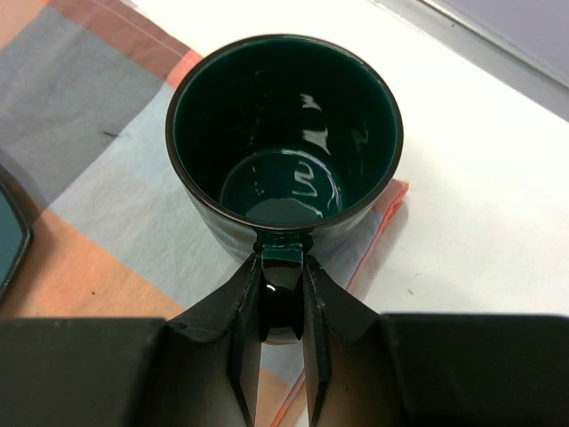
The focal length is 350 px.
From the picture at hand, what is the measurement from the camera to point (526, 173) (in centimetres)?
23.0

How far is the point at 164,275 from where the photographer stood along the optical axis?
0.196 metres

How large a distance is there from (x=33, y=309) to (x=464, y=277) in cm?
24.5

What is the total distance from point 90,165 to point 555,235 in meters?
0.293

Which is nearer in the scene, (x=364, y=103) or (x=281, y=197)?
(x=364, y=103)

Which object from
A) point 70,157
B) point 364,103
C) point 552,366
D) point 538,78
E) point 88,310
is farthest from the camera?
point 538,78

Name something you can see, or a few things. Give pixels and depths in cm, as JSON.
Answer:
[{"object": "dark green glossy ceramic mug", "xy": [284, 133], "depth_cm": 18.4}]

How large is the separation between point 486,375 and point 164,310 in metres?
0.185

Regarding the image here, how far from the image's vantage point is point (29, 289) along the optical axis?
0.189 meters

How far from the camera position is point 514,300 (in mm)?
207

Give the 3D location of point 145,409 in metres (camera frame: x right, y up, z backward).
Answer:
(-0.013, -0.019, -0.034)

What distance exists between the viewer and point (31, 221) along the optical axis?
19.8 centimetres

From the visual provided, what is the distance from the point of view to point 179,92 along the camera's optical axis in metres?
0.133

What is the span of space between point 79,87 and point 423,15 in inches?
9.81

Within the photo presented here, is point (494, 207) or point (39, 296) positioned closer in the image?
point (39, 296)

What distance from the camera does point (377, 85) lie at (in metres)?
0.139

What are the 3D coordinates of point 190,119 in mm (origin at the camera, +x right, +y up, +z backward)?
(-37, 38, -142)

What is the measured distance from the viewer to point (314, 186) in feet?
0.626
